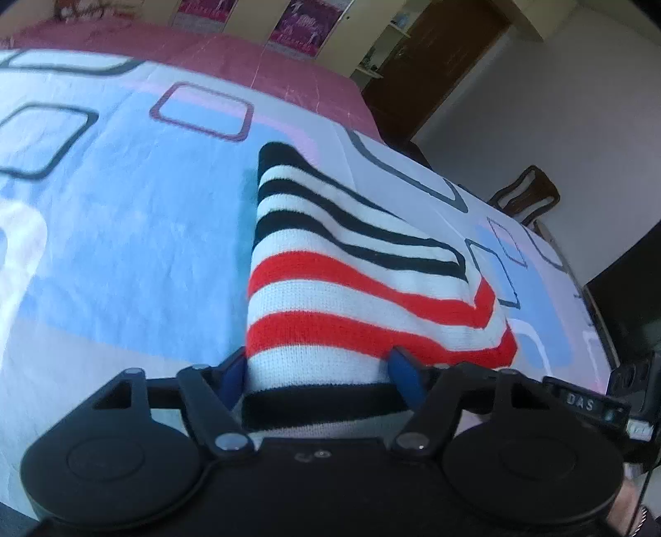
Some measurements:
Report the point-to-point distance between the striped knit garment seen at x=351, y=281 and point x=162, y=171. (in inches) A rough figure will do.
Answer: 6 inches
The striped knit garment seen at x=351, y=281 is it farther from camera than point x=171, y=171?
Answer: No
Point x=162, y=171 — depth? (in inches) A rough figure will do.
Answer: 8 inches
please estimate depth for point x=403, y=116
(in inches) A rough figure will do.
Answer: 113 inches
Which one is closer up, point x=541, y=189 or point x=261, y=103?
Answer: Point x=261, y=103
What's the camera's distance to point x=503, y=260? (in inches) A rough figure will do.
Answer: 18 inches
Estimate the distance that separates point x=261, y=103 and point x=71, y=306. (in inches) A rough figure will do.
Answer: 13 inches
How far is point x=71, y=306 from me, looking through this camera? (in inches) A rough figure will do.
Answer: 4 inches
